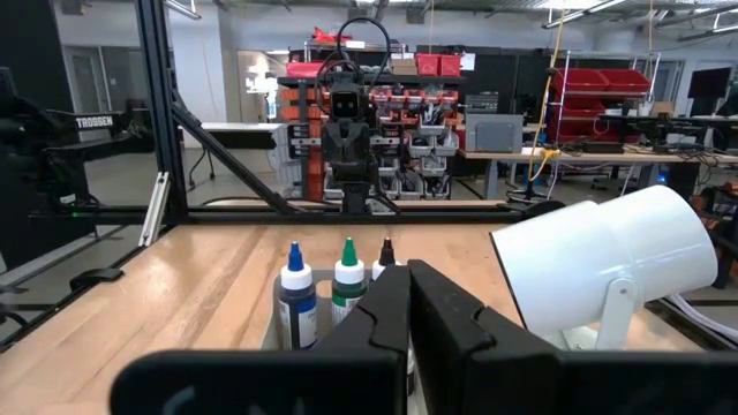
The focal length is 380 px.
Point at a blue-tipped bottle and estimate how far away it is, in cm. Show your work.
Position in the image: (298, 300)
Endpoints: (279, 295), (315, 295)
Size in pixels = 315 − 279 = 36 px
True size ≈ 3.0 cm
Distance = focal length × true size ÷ size in pixels = 380 × 3.0 ÷ 36 = 31.7 cm
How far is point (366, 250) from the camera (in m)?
0.64
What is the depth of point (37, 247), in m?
2.41
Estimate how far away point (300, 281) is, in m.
0.31
